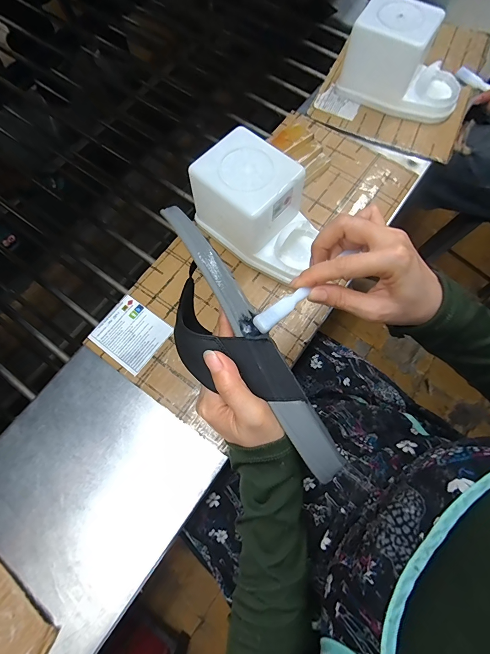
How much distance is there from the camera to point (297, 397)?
0.813ft

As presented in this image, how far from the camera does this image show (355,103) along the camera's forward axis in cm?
56.7

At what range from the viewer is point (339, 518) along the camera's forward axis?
0.341 meters

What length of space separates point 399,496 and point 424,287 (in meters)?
0.154

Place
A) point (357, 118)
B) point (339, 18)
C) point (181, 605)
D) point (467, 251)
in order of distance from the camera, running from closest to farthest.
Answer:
point (357, 118) → point (339, 18) → point (181, 605) → point (467, 251)

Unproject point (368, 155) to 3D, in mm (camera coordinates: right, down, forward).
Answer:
(197, -273, 525)

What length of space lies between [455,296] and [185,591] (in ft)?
3.876

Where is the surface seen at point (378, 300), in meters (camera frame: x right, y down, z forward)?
(0.105, -0.021, 0.262)

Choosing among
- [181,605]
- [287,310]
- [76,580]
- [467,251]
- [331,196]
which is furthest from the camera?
[467,251]

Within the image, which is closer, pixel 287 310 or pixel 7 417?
pixel 287 310

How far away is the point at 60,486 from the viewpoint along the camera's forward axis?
1.224 feet

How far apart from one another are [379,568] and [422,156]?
567 millimetres

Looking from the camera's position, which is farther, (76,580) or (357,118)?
(357,118)

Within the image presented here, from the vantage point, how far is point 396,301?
0.258 m

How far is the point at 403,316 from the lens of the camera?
265 millimetres

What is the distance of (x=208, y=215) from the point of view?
17.41 inches

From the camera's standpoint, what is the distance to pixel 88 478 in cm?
37.5

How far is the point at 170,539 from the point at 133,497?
2.38 inches

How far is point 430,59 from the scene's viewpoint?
0.619 metres

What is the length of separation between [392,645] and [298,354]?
27.7cm

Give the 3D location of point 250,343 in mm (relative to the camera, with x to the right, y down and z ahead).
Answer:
(4, 12, 246)

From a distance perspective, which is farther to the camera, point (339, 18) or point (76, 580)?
point (339, 18)

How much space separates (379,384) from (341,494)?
0.210 meters
